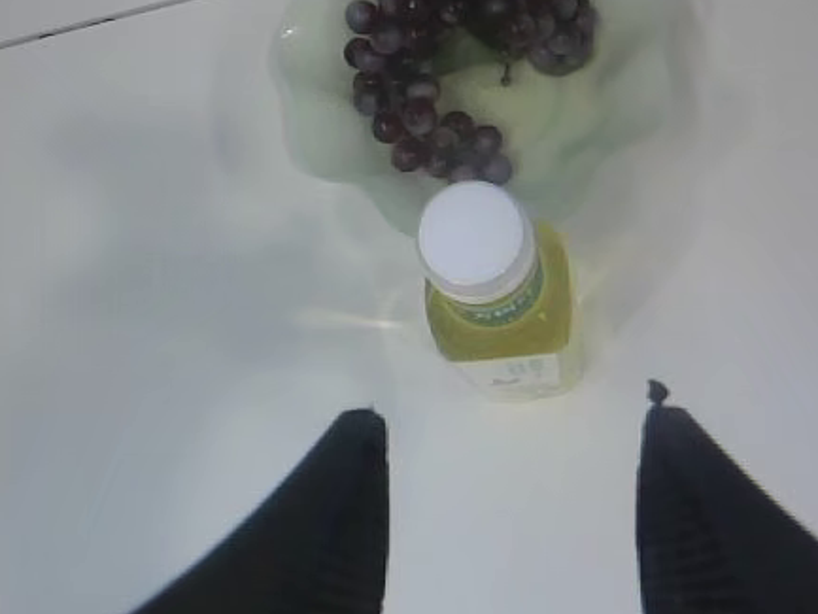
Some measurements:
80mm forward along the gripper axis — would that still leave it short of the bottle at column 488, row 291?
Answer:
Yes.
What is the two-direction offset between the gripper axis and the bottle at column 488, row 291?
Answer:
6mm left, then 61mm down.
